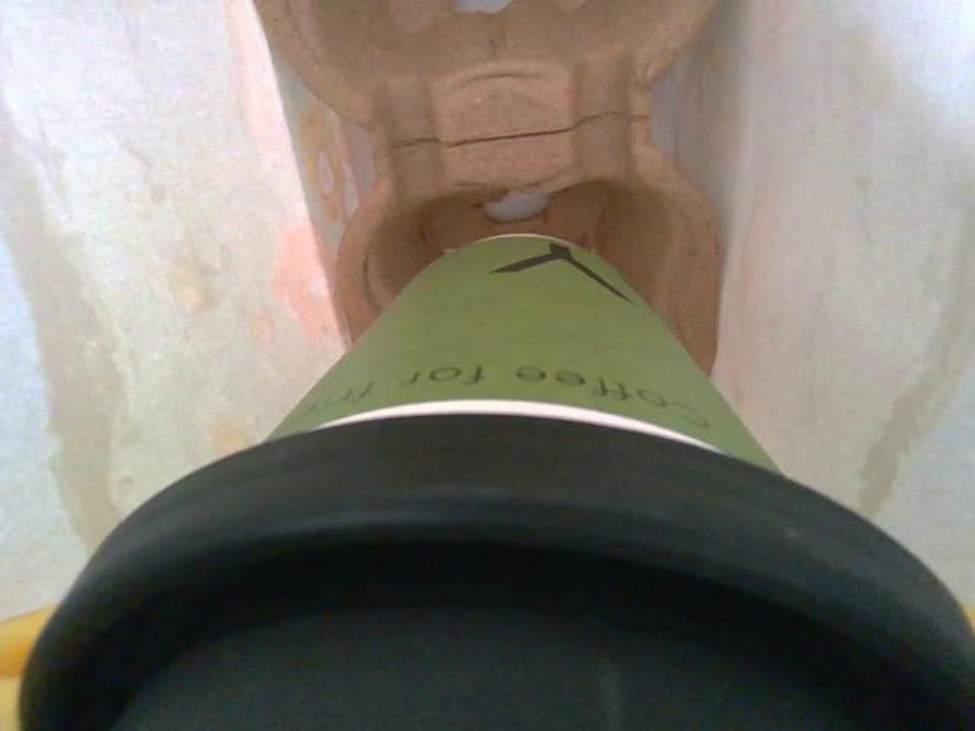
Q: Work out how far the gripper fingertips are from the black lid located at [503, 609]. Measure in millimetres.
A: ~42 millimeters
